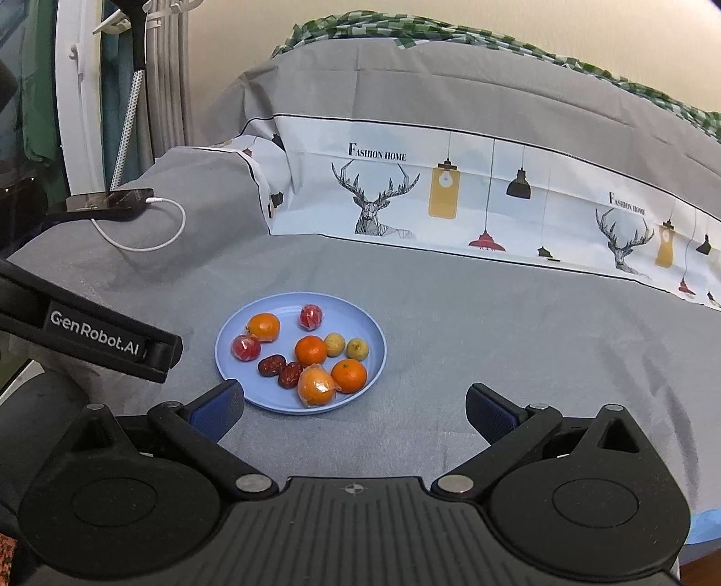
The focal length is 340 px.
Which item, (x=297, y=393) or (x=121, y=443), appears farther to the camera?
(x=297, y=393)

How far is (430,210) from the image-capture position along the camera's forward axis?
0.719m

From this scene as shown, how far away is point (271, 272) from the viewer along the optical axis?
54.7 cm

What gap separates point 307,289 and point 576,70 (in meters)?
0.842

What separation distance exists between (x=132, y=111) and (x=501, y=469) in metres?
0.945

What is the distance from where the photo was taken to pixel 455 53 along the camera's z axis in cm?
60.9

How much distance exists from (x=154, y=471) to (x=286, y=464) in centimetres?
26.5

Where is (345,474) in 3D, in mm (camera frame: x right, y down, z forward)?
(-13, 165, 280)

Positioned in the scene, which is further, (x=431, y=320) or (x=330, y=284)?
(x=330, y=284)

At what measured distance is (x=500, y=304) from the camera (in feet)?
1.695

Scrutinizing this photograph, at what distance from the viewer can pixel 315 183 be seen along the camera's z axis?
0.717 metres

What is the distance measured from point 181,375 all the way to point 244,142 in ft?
1.754

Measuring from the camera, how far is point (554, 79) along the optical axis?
577 millimetres

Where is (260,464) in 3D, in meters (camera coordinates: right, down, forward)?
(-0.093, 0.160, 0.282)

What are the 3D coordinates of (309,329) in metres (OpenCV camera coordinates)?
(-0.064, 0.046, 0.432)

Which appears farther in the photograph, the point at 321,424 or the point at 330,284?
the point at 330,284

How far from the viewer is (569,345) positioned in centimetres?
43.8

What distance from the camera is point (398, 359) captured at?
410 mm

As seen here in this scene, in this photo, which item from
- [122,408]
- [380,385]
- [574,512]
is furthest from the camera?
[380,385]

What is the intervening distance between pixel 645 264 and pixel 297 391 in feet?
2.805

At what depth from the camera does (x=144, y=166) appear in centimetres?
81.6

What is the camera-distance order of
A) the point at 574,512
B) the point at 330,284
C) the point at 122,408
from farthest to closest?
the point at 330,284 → the point at 122,408 → the point at 574,512

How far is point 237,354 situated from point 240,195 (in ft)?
1.009
